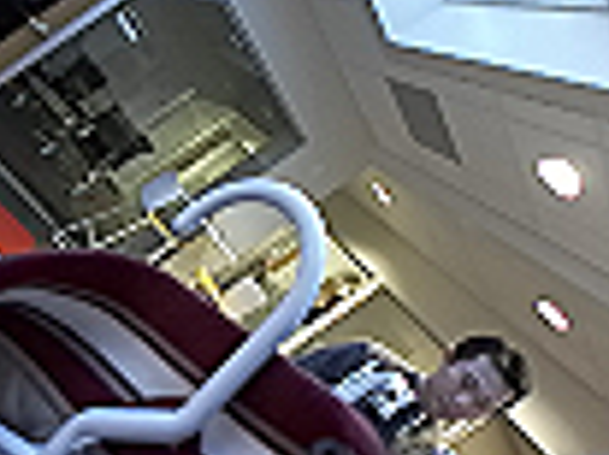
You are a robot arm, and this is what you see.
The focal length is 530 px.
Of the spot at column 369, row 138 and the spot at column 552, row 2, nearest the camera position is the spot at column 552, row 2.
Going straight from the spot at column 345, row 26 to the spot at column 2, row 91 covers 224 cm.
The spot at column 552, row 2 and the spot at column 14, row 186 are 324 cm apart.
